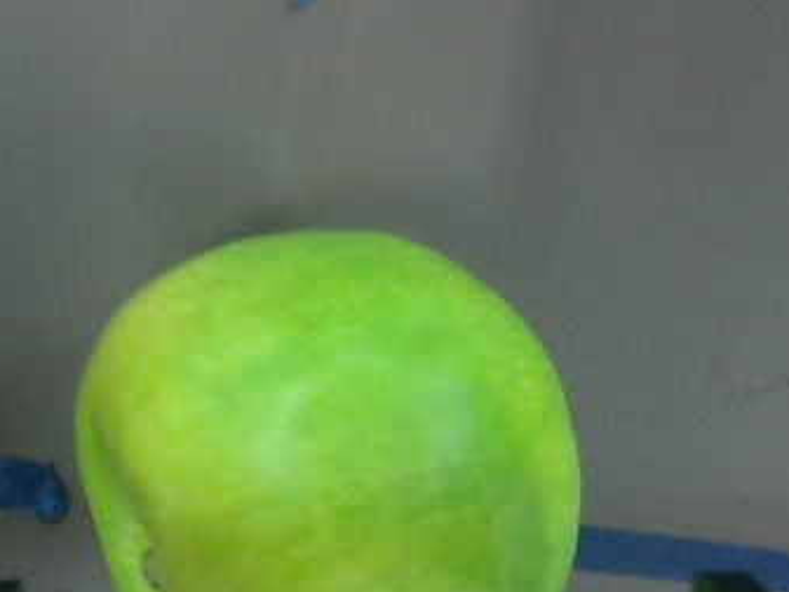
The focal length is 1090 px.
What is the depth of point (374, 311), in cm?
16.0
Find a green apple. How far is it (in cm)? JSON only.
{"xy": [332, 461], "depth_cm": 15.1}
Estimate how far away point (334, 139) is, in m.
0.215
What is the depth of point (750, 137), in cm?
22.8
